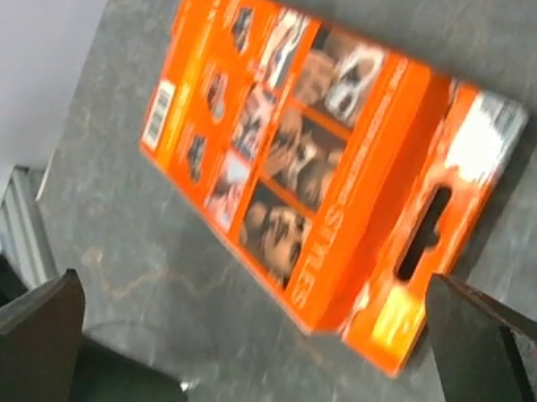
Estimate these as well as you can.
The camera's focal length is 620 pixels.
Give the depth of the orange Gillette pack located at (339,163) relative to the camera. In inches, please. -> 8.4
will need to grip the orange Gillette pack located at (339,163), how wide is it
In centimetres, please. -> 9.8
